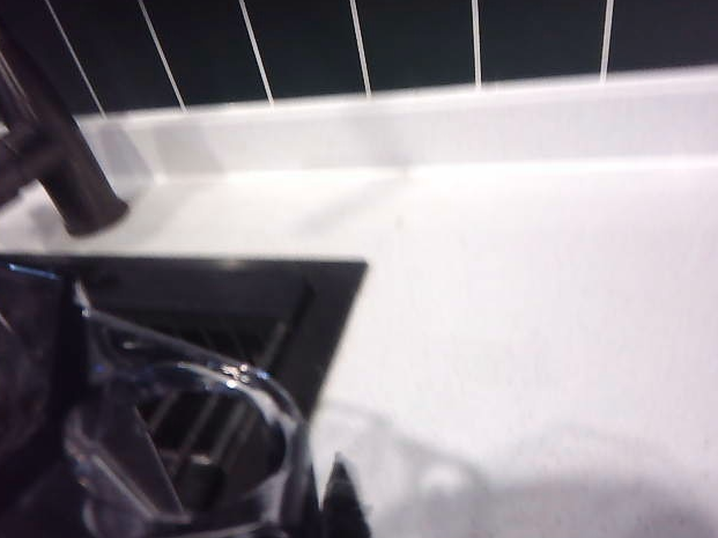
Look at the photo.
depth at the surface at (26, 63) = 0.34 metres.
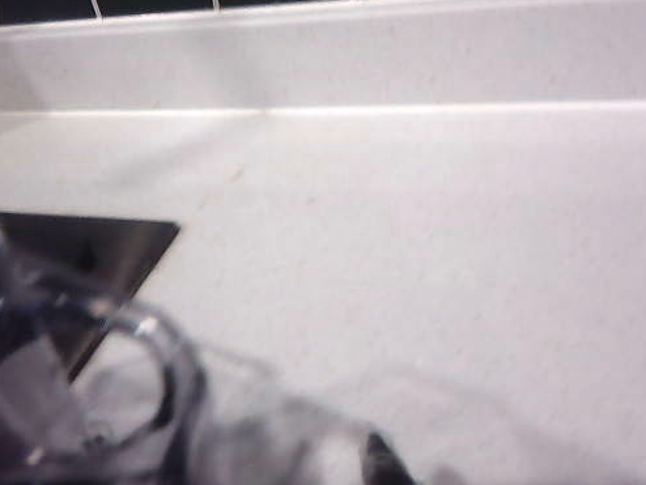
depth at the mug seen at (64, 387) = 0.19 metres.
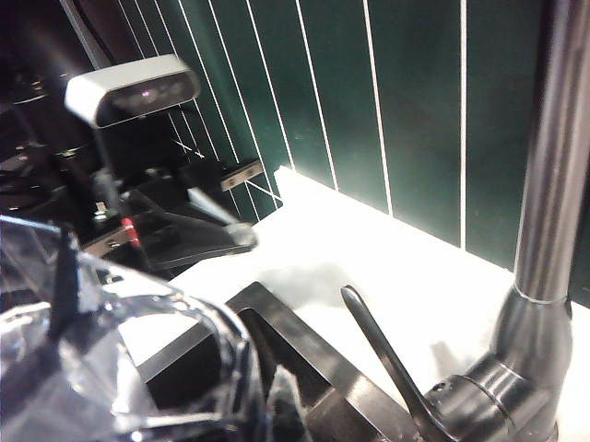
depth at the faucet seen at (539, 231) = 0.18 metres.
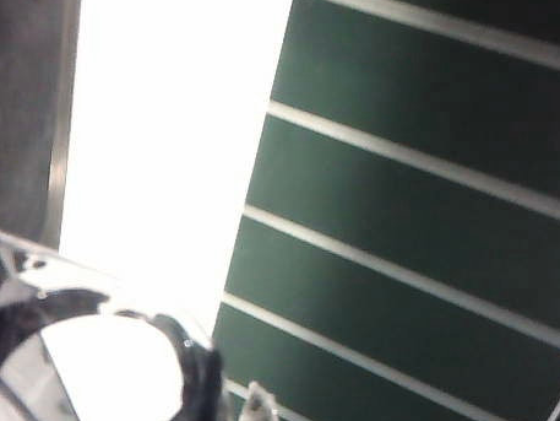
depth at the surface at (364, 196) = 0.35 metres.
